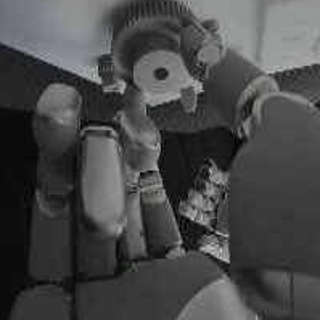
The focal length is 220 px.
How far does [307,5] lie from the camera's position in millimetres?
105

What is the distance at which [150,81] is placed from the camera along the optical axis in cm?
13.3

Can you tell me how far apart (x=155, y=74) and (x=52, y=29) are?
0.07m

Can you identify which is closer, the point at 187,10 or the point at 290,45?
the point at 187,10

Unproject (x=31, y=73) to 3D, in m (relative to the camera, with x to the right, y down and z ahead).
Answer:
(-0.119, -0.060, 0.173)

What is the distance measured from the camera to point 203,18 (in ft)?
0.43

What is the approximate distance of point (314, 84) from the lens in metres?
0.34

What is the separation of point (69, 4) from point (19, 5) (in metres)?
0.03

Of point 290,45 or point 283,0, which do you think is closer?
point 283,0

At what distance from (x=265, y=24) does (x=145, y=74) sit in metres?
0.09

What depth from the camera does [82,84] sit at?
218mm

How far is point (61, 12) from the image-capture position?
107 millimetres

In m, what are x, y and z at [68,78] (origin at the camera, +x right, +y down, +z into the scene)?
(-0.091, -0.062, 0.197)

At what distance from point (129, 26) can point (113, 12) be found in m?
0.02

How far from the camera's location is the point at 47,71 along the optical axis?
177 mm

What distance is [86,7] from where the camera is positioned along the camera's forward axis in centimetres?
10.7

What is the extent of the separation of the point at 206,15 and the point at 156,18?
0.136 ft

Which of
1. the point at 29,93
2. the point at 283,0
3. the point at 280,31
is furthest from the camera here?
the point at 29,93

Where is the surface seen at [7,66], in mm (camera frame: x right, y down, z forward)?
(-131, -59, 152)

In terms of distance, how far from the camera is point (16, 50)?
13.6 centimetres

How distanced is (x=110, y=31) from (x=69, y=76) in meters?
0.08

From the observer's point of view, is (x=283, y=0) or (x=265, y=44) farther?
(x=265, y=44)

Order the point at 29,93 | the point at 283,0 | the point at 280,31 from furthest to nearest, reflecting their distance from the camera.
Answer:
the point at 29,93, the point at 280,31, the point at 283,0
